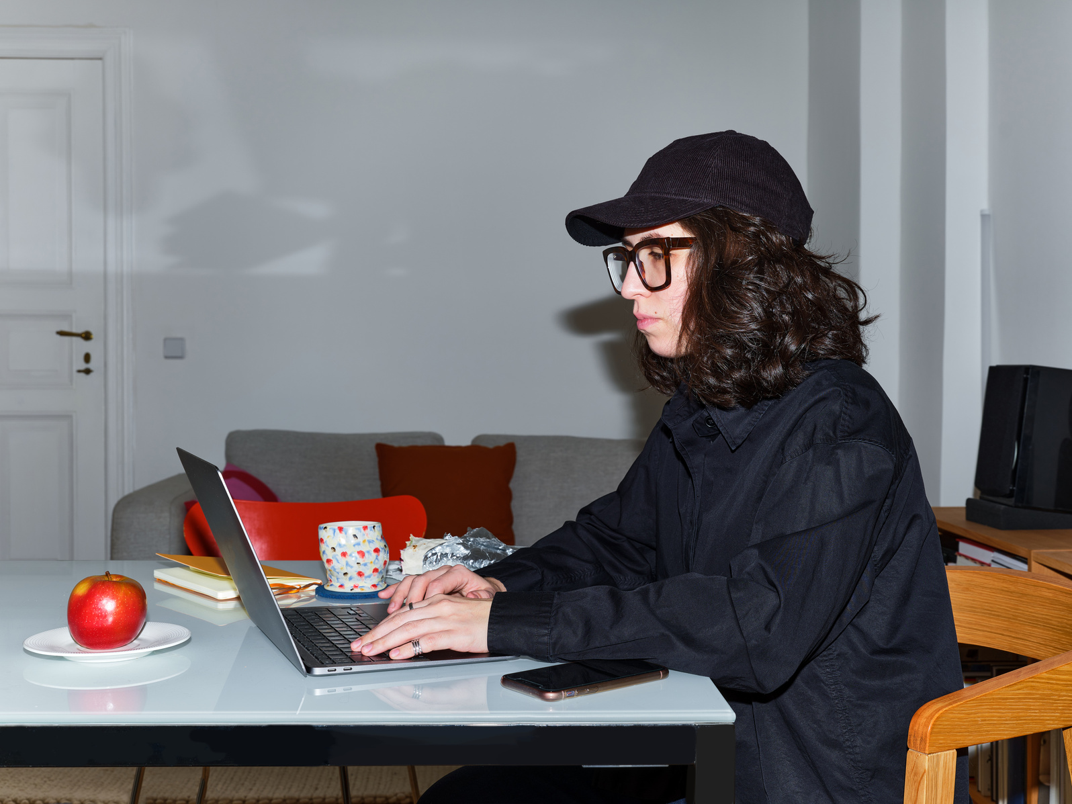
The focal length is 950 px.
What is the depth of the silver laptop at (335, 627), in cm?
95.4
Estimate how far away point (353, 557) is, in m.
1.28
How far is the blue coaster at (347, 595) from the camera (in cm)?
125.4
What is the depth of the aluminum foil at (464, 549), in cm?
139.3
